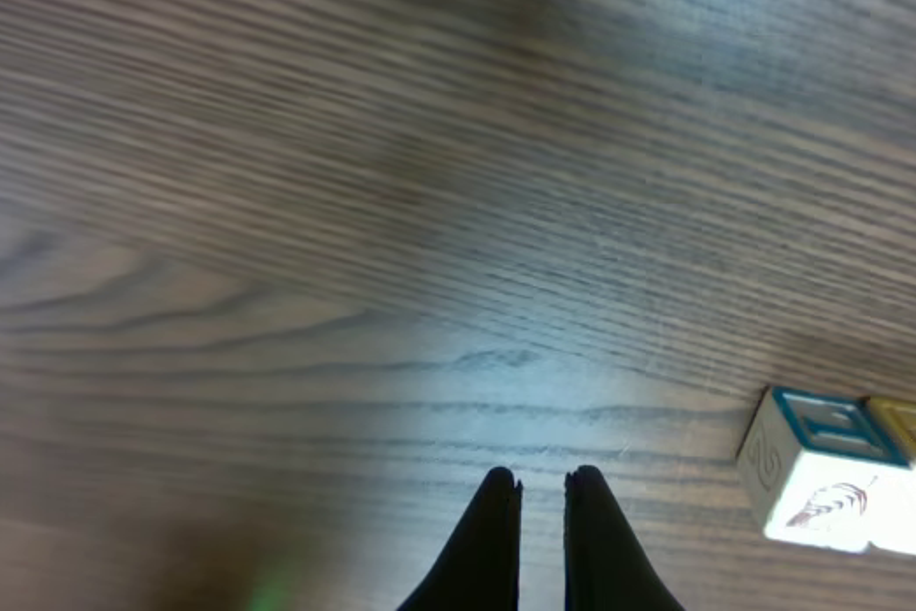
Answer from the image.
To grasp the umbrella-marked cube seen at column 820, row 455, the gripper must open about 41mm.
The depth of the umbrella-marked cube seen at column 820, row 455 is 143mm.
